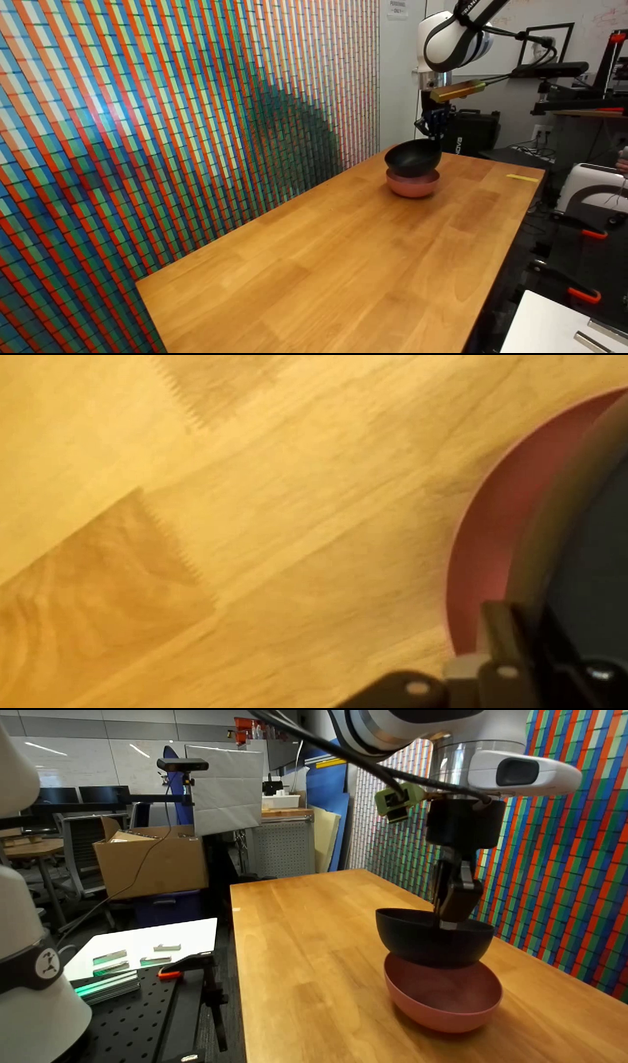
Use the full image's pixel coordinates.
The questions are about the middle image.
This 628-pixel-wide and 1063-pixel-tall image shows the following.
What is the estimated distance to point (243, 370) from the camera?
1.069 ft

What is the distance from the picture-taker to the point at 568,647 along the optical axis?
0.13 m

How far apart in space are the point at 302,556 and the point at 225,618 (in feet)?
0.19

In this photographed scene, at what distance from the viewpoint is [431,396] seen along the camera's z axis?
12.06 inches

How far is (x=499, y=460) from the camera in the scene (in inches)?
11.44

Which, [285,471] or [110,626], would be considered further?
[110,626]

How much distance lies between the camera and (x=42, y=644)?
390 mm

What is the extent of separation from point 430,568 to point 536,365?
110mm

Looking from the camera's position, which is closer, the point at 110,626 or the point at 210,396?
the point at 210,396

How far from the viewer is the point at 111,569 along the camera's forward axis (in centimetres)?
36.8

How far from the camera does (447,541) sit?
32.0 centimetres

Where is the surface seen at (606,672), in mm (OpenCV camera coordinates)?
(57, 28, 118)

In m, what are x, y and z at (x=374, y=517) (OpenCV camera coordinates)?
(0.031, -0.007, 0.326)

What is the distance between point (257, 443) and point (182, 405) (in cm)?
4.2

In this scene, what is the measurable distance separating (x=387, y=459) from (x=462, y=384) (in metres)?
0.05

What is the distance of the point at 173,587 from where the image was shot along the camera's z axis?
1.186ft

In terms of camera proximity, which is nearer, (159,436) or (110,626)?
(159,436)
